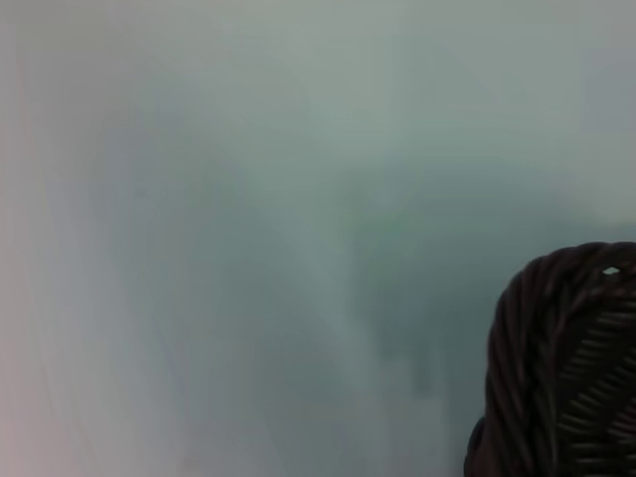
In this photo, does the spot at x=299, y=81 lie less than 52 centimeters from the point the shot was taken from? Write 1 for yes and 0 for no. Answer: 1
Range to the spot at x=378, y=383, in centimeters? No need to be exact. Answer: 28 centimeters
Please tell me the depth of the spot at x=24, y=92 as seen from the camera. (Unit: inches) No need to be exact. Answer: 12 inches
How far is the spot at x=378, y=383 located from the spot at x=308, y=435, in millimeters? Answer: 33 millimeters
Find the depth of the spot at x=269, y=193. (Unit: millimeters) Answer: 305 millimeters
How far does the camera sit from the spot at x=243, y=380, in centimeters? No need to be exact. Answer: 27 centimeters
